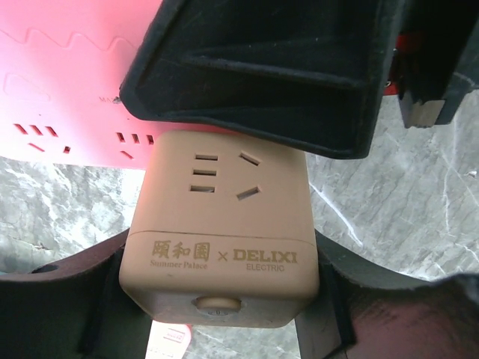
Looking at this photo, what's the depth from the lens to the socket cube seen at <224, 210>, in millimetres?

91 millimetres

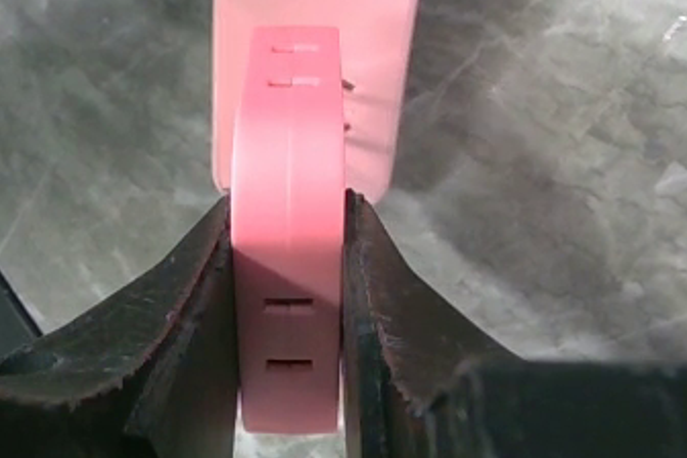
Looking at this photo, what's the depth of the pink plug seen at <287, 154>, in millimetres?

123 millimetres

